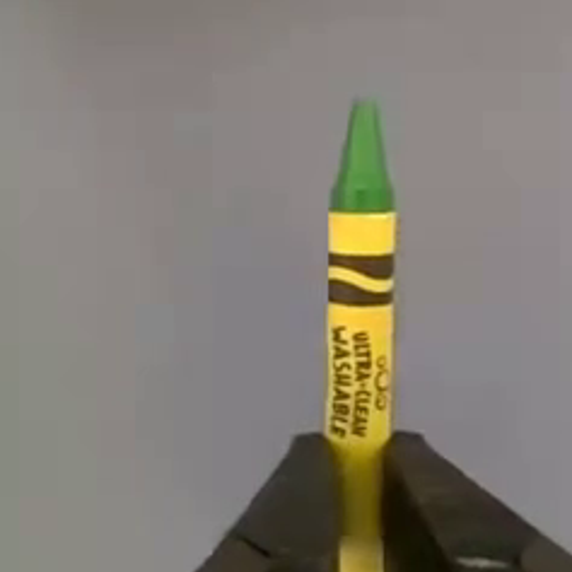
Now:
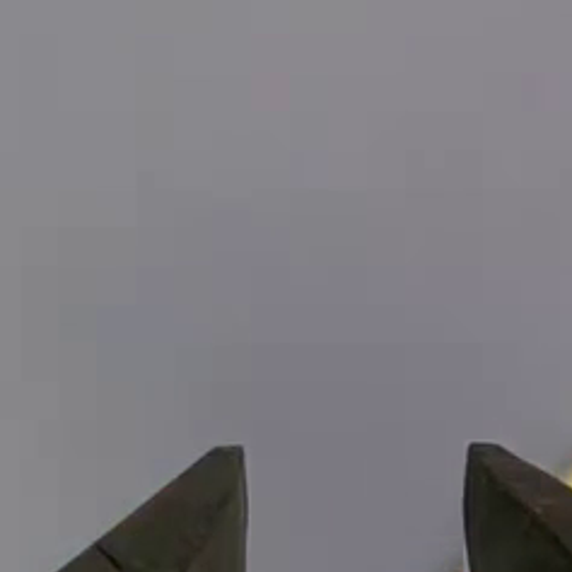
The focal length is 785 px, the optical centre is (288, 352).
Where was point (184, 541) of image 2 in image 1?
on the gripper
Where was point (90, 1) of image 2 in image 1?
[245, 385]
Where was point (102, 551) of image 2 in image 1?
on the gripper
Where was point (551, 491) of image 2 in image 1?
on the gripper
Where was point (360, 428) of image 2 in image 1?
out of view
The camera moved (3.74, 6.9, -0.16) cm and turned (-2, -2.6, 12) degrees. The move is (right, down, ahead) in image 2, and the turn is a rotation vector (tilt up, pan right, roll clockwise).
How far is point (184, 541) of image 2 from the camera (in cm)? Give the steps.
Match in image 1: it moves with the camera, so can't triangulate
Estimated depth ≈ 7.4 cm
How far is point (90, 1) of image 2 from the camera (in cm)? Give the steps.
Match in image 1: (245, 385)
Lens distortion: small
With the camera's turn undone = (245, 385) rotated by (2, 2.6, -12) degrees = (285, 362)
Parallax in y = 362 - 1 = 361 px
Pixels from centre = 362 - 352 = 10 px
Depth = (focal length × move down - pixels from centre × move ahead) / parallax = (785 × 6.9 - 10 × (-0.16)) / 361 = (5416.5 - (-1.6)) / 361 = 5418.1 / 361 = 15.0 cm
